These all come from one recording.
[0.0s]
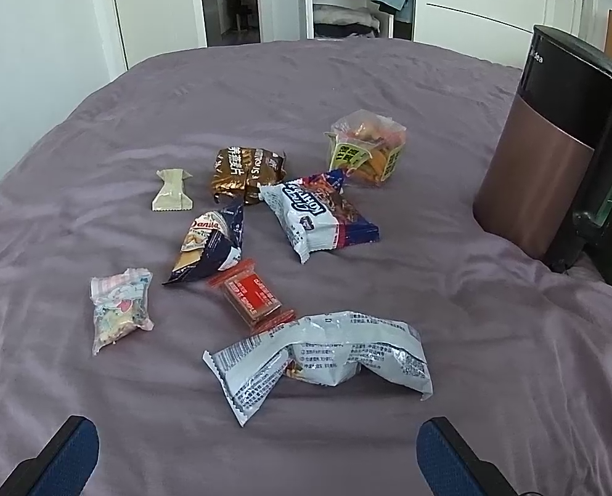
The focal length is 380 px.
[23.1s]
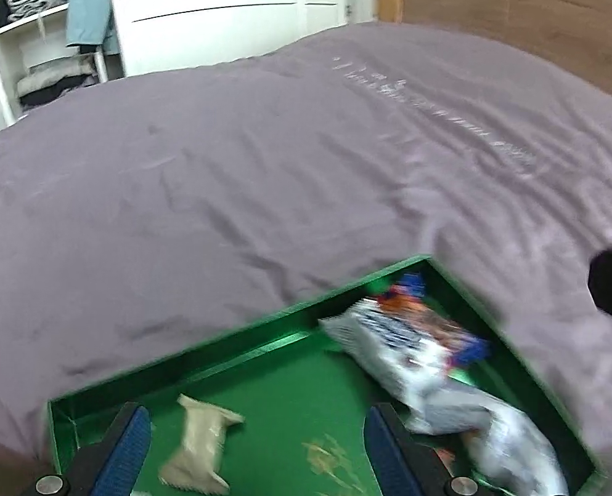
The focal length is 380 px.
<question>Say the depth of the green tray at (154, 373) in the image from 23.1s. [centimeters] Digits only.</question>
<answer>21.5</answer>
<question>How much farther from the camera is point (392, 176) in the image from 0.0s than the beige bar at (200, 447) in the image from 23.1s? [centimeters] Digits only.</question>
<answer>16.8</answer>
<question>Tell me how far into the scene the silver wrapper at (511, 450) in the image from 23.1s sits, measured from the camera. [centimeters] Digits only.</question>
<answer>17.0</answer>
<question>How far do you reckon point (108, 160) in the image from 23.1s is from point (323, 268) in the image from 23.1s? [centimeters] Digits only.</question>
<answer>35.0</answer>
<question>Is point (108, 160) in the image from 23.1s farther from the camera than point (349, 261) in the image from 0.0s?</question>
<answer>Yes.</answer>
